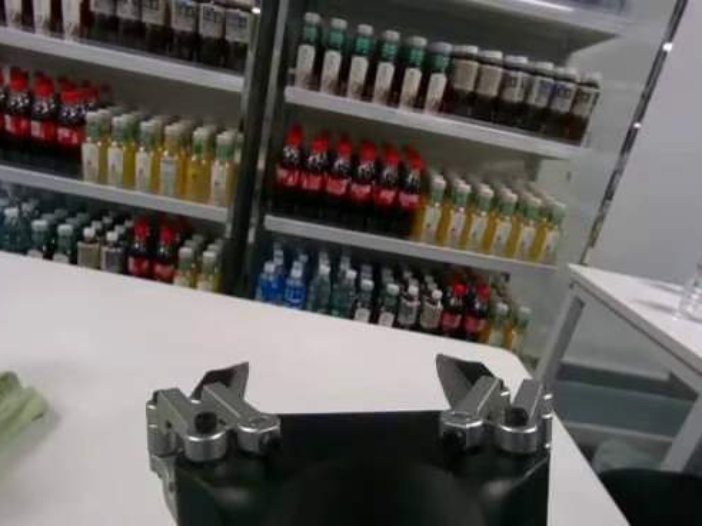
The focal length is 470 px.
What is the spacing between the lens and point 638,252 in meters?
2.057

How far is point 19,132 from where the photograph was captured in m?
1.247

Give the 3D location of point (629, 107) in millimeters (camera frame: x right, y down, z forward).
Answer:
(725, -404, 1239)

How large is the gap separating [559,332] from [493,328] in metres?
0.230

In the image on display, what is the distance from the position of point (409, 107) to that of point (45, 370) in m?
1.138

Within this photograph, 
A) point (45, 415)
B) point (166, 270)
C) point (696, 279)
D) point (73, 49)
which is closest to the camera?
point (45, 415)

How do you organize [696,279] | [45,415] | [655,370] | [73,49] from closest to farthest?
[45,415] → [696,279] → [73,49] → [655,370]

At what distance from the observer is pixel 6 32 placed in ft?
3.782

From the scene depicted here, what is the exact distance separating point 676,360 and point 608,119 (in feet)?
2.377

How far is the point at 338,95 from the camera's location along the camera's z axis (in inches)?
51.80

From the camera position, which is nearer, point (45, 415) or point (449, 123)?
point (45, 415)

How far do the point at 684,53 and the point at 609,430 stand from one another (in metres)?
1.551

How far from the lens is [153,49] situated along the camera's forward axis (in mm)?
1236

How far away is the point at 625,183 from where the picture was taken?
6.387 feet

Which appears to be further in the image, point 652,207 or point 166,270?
point 652,207

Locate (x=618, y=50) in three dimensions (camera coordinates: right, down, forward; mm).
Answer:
(733, -583, 1307)

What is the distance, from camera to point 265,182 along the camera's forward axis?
127.6 centimetres

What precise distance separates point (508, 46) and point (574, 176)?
48.8 cm

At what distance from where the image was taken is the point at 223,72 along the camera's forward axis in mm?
1244

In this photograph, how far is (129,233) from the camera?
1.419 metres

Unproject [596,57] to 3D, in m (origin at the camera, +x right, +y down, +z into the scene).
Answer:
(0.725, -0.605, 1.403)

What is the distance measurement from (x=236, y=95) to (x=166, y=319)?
3.738 feet

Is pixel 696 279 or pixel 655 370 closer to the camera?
pixel 696 279
